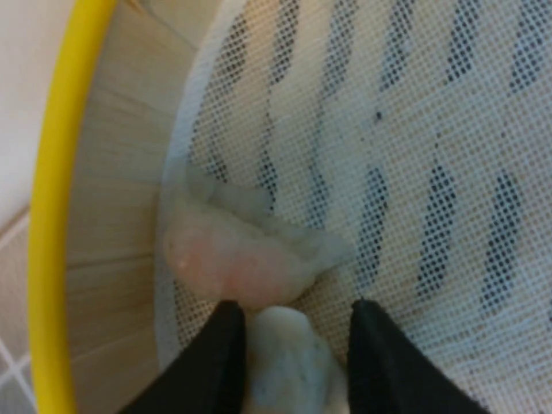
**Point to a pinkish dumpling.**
233,259

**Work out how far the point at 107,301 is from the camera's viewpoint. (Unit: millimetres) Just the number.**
113

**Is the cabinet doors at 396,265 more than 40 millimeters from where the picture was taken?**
not in frame

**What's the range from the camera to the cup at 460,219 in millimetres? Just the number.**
cup not visible

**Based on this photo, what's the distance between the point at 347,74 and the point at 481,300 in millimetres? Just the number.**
57

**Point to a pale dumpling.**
285,368

